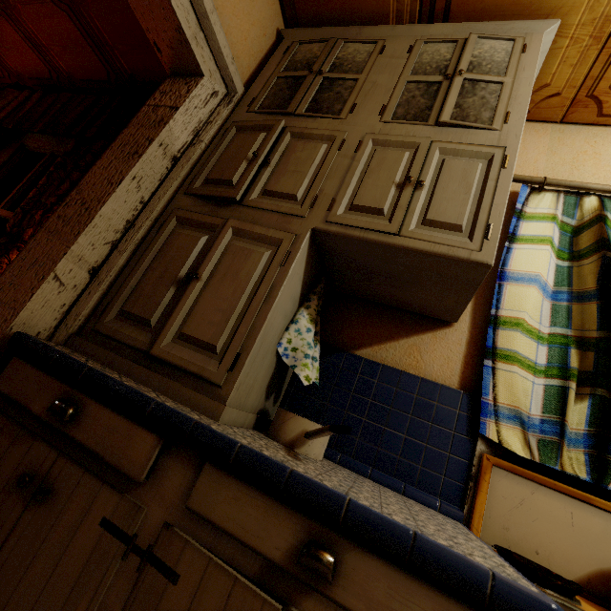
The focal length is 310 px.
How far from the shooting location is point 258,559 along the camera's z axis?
2.03ft

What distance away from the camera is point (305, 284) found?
125 cm

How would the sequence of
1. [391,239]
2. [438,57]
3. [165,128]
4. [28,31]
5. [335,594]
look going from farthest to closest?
[28,31]
[438,57]
[165,128]
[391,239]
[335,594]

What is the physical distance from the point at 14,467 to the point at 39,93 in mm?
3534

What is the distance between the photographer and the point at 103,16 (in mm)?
2256

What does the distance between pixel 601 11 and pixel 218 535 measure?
2381 millimetres

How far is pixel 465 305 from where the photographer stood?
1199 mm

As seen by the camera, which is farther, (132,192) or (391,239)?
(132,192)

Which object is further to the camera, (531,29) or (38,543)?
(531,29)

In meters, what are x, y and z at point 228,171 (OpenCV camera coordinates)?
(-0.33, -0.58, 1.33)

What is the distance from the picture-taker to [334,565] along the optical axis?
56 cm

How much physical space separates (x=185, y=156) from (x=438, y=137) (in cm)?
111

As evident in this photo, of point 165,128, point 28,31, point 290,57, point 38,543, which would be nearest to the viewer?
point 38,543

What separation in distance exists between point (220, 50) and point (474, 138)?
1203 millimetres

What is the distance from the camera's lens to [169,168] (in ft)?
4.53

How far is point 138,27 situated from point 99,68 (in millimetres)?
798

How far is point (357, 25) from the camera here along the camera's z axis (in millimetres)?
1698

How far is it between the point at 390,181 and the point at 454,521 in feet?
3.92

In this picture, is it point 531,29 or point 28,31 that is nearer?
point 531,29

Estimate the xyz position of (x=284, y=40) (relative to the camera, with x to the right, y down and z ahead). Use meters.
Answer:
(-0.12, -1.52, 1.76)

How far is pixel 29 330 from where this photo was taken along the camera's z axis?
3.45 feet

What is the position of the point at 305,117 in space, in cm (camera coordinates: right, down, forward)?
(0, -87, 142)

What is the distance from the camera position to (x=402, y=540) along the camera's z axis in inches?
22.0
